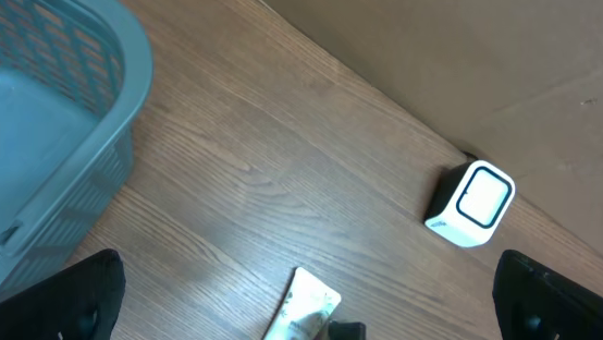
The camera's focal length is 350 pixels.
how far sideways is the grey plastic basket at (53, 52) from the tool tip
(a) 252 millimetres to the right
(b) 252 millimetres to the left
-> b
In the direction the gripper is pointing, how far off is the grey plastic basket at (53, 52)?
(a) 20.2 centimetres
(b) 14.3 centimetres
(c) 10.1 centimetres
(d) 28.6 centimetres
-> d
